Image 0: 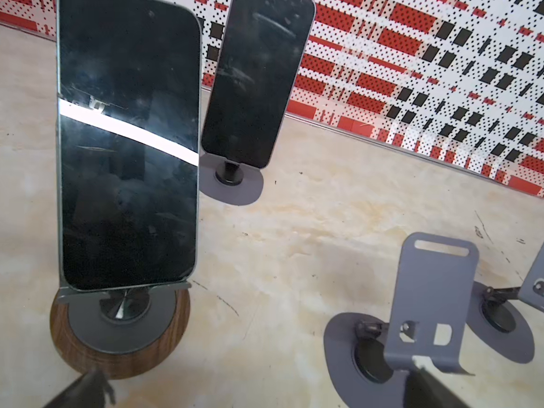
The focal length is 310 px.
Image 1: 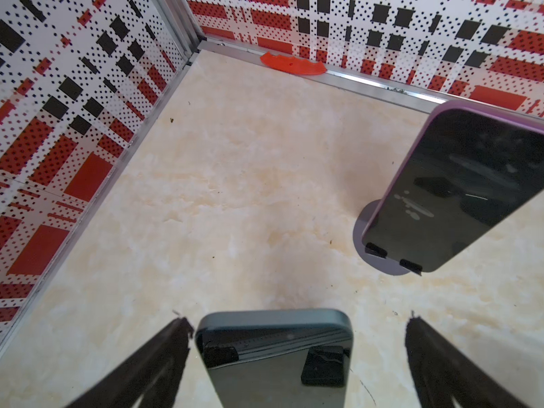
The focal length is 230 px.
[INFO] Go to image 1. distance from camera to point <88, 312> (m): 0.304
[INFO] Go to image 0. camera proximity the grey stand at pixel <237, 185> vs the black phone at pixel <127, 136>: black phone
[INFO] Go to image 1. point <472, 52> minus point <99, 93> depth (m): -0.090
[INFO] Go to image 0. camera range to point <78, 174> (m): 0.156
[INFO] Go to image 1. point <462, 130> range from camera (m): 0.113
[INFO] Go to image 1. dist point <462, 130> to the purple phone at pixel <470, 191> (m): 0.040
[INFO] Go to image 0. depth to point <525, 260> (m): 0.446
